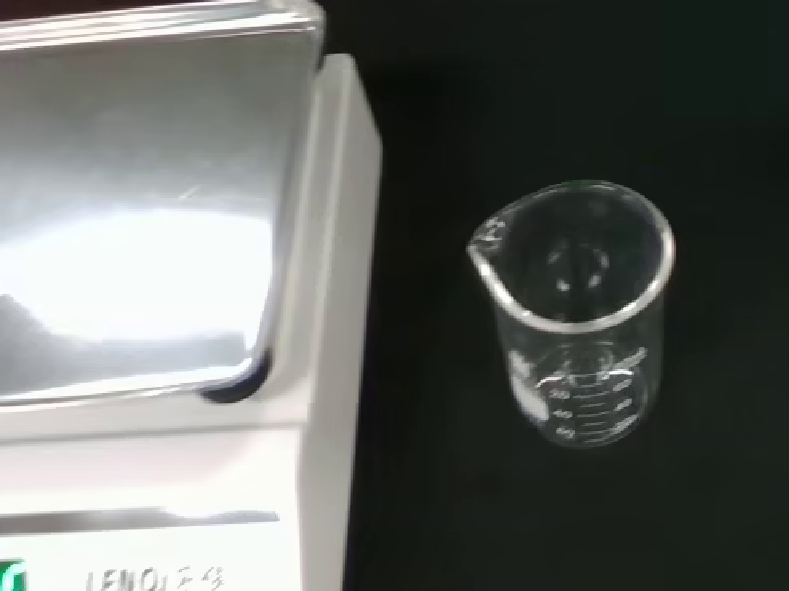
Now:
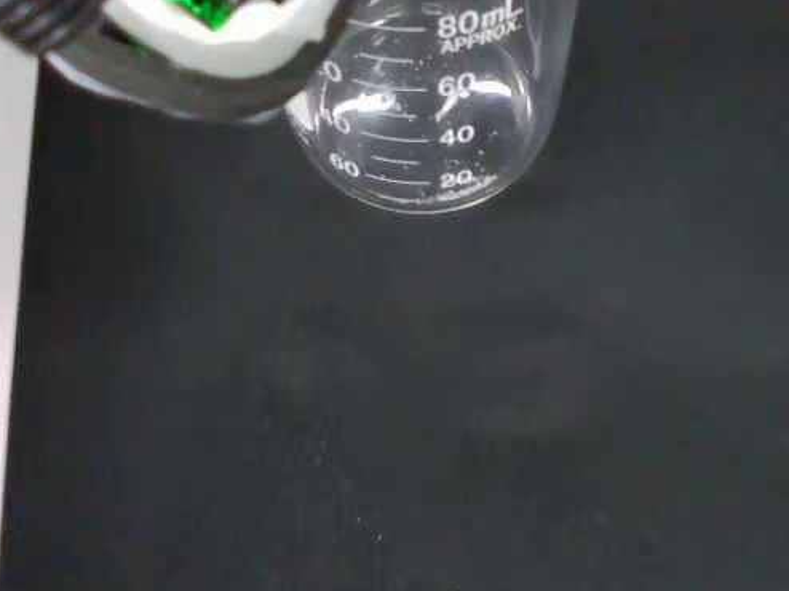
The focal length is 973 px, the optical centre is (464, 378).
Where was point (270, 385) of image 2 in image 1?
[503, 529]
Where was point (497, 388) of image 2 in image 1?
[660, 531]
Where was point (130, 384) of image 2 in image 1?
[416, 528]
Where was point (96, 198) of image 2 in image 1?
[396, 409]
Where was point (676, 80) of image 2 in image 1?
out of view
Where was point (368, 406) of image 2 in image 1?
[568, 543]
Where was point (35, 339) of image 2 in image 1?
[361, 500]
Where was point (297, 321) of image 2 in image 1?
[521, 485]
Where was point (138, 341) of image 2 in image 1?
[421, 500]
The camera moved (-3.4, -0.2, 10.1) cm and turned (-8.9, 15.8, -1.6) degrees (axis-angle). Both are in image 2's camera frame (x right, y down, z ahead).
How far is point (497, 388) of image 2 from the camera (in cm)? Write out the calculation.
In image 1: (660, 531)
Lens distortion: small
Without the rotation = (660, 531) rotated by (8.9, -15.8, 1.6) degrees = (386, 378)
Parallax in x = 386 - 497 = -111 px
Pixels from centre = 386 - 464 = -78 px
Depth = (focal length * move right - pixels from centre * move ahead) / parallax = (973 * (-3.4) - (-78) * 10.1) / (-111) = (-3308.2 - (-787.8)) / (-111) = -2520.4 / (-111) = 22.7 cm
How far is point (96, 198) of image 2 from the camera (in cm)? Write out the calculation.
In image 1: (396, 409)
Lens distortion: small
Without the rotation = (396, 409) rotated by (8.9, -15.8, 1.6) degrees = (113, 248)
Parallax in y = 248 - 198 = 50 px
Pixels from centre = 248 - 378 = -130 px
Depth = (focal length * move down - pixels from centre * move ahead) / parallax = (973 * (-0.2) - (-130) * 10.1) / 50 = (-194.6 - (-1313)) / 50 = 1118.4 / 50 = 22.4 cm
